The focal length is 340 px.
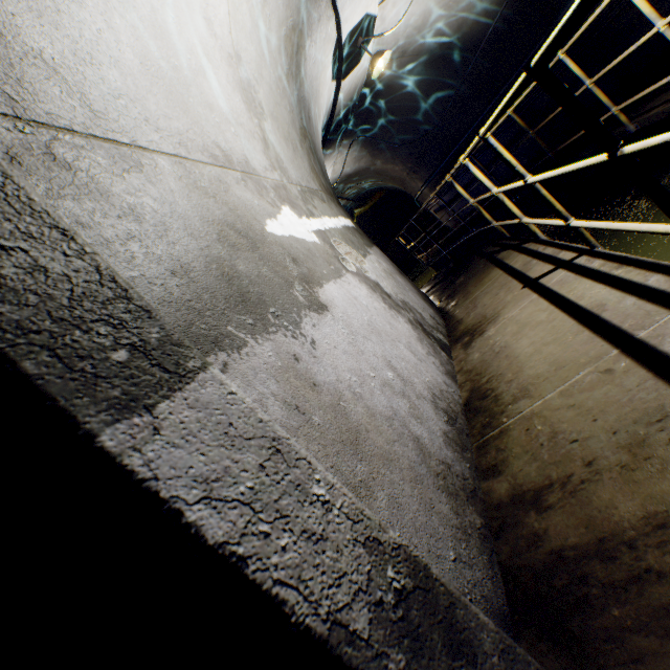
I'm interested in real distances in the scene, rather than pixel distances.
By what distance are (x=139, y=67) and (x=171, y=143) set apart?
41cm

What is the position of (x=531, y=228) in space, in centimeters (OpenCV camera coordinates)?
(217, -117, 370)

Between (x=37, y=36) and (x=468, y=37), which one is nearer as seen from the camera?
(x=37, y=36)

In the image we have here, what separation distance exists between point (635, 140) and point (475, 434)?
5004 mm

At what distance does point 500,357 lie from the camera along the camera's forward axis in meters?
2.49

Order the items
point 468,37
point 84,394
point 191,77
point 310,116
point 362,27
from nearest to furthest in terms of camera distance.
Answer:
point 84,394, point 191,77, point 310,116, point 362,27, point 468,37

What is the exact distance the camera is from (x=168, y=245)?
1.22 metres

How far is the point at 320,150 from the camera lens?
211 inches

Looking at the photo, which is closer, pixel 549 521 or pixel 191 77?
pixel 549 521

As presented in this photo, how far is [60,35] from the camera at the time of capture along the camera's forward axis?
1.30 metres

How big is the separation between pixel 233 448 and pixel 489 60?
853 centimetres

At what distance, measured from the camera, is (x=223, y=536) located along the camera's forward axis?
473mm

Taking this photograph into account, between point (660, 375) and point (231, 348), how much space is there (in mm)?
1684

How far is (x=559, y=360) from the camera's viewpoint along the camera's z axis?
1928 mm

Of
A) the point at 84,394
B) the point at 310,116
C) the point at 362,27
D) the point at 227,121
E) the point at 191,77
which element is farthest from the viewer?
the point at 362,27

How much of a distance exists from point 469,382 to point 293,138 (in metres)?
3.25

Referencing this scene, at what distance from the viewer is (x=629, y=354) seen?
1561 millimetres

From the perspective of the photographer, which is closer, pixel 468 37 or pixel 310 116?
pixel 310 116

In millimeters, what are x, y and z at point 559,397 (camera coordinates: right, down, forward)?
(1150, 319, 1716)

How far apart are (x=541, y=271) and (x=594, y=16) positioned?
8.97ft

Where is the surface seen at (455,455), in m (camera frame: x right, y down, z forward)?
(0.63, 0.63, 1.75)

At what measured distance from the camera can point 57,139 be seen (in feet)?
3.58

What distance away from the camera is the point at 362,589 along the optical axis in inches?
22.5
